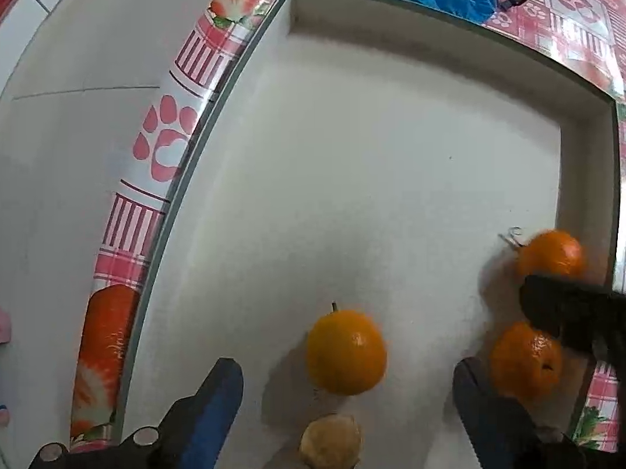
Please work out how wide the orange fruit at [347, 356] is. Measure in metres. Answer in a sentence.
The orange fruit at [347, 356] is approximately 0.032 m in width.

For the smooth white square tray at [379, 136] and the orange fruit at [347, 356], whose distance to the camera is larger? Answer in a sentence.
Of the pair the smooth white square tray at [379, 136] and the orange fruit at [347, 356], the one farther out is the smooth white square tray.

